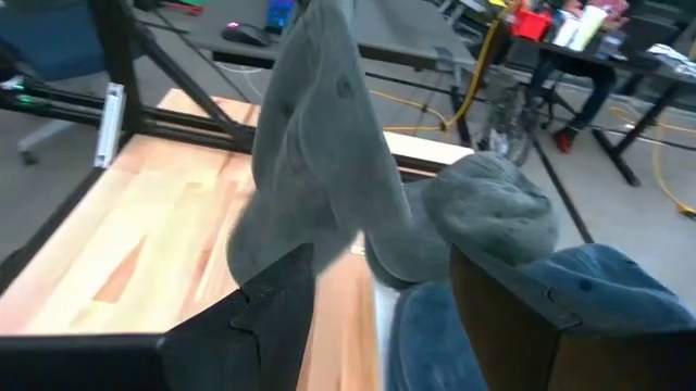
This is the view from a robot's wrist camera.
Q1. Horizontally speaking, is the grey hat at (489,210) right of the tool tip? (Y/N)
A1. Y.

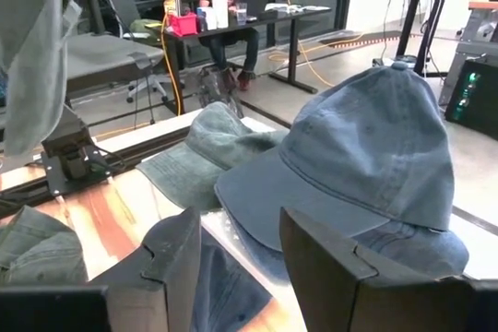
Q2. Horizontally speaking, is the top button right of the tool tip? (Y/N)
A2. Y.

